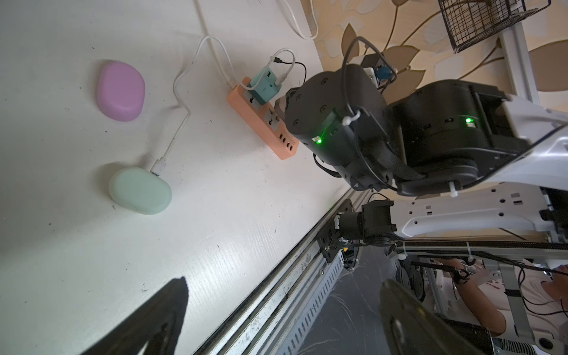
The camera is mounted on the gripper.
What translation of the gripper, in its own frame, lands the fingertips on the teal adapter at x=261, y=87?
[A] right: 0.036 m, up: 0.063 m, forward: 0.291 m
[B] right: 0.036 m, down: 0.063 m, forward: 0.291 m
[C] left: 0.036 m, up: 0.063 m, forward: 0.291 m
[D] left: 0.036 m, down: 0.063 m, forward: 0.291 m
[C]
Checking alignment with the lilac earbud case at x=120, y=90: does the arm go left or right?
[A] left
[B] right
[A]
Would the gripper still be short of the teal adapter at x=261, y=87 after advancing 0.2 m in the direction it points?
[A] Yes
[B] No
[A]
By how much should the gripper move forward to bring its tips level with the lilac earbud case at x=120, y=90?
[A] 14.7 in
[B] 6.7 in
[B]
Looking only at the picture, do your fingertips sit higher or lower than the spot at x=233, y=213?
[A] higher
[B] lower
[B]
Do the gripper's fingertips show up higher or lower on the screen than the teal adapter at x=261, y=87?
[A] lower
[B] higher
[A]
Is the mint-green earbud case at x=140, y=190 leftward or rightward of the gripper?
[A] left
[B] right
[A]
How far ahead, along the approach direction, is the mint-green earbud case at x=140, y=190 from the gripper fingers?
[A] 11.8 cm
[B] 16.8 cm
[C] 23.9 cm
[A]
